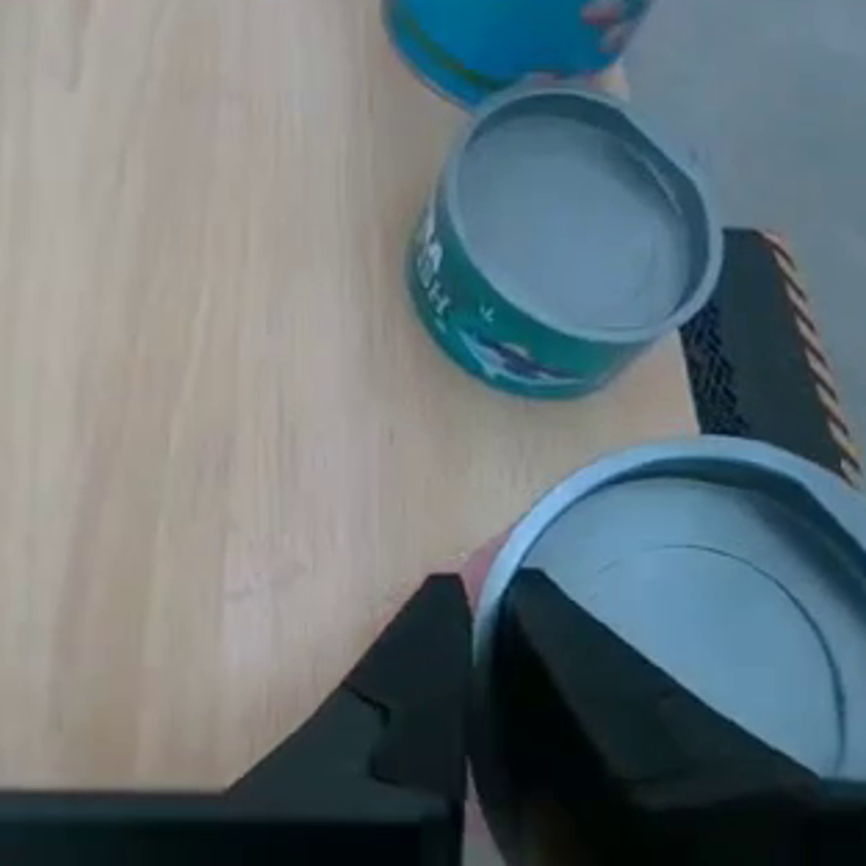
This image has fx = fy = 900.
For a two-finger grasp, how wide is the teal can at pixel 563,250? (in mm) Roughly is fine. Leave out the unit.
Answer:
68
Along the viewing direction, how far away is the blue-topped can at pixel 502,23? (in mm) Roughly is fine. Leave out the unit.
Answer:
210
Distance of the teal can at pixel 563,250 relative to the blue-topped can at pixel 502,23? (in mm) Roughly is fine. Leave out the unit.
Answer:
62
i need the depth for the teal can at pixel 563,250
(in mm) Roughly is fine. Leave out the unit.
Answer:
191
